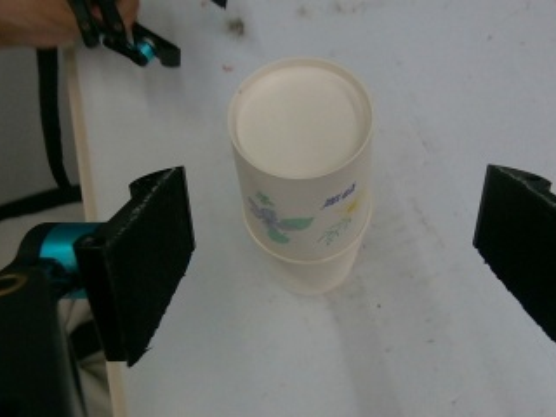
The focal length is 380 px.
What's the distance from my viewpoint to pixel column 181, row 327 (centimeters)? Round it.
Depth: 29 centimeters.
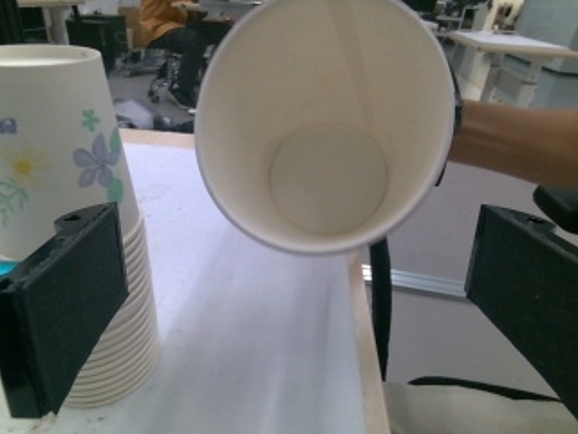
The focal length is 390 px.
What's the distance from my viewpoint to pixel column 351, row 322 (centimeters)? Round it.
Depth: 29 centimeters.
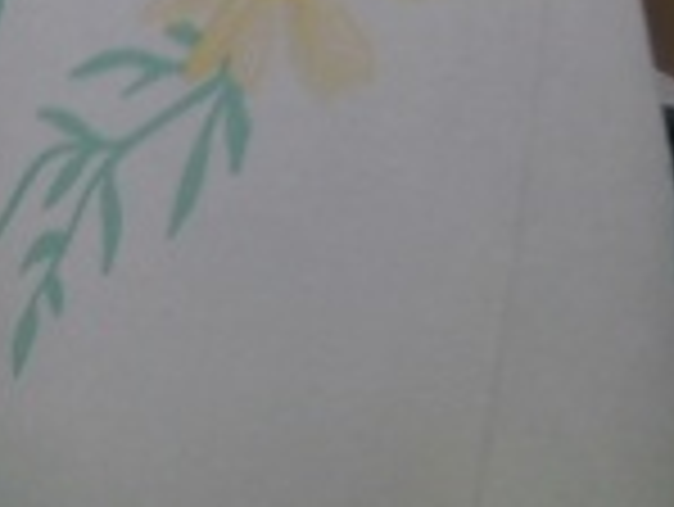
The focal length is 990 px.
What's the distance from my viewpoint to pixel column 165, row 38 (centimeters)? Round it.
Depth: 6 centimeters.
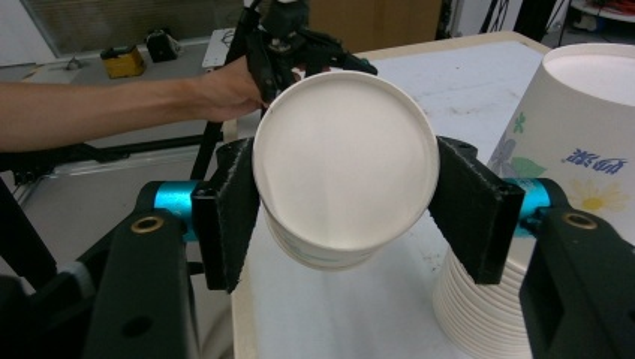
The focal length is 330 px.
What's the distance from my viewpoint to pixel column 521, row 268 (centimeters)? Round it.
Depth: 14 centimeters.
